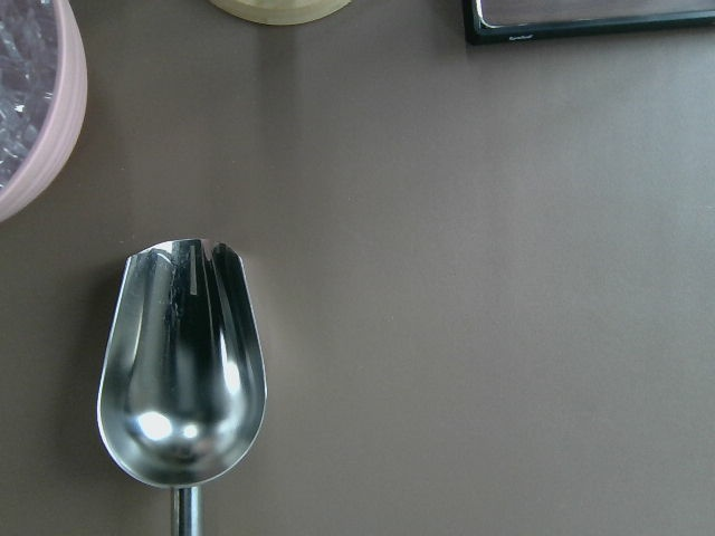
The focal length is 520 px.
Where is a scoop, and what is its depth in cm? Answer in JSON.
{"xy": [182, 385], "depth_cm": 31.8}
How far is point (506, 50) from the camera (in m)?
0.35
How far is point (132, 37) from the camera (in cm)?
33.4
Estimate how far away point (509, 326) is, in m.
0.35
